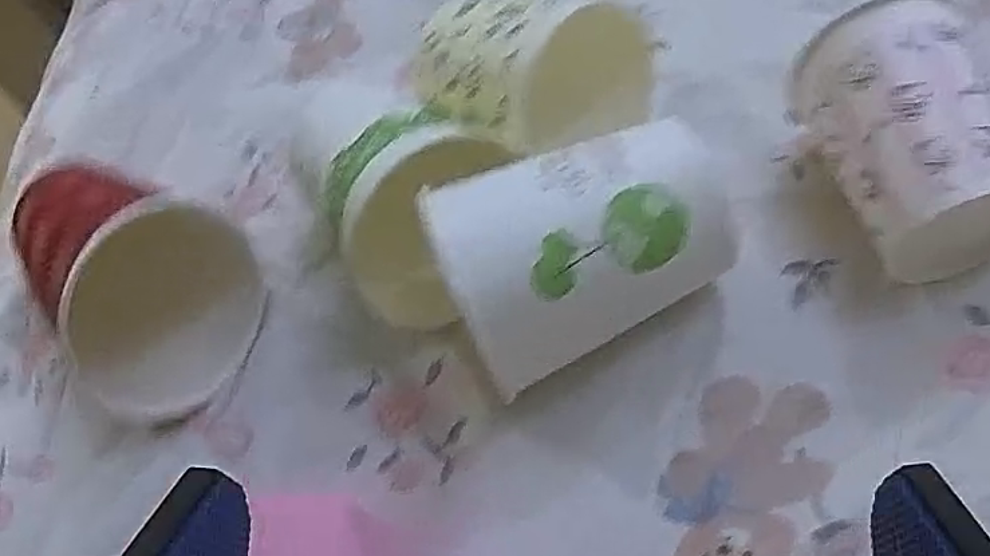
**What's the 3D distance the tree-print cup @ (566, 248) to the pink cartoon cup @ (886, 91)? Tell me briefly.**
They're about 10.4 cm apart.

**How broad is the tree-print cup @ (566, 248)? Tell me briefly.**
roughly 5.7 cm

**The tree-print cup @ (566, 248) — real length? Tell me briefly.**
Somewhere around 8.2 cm.

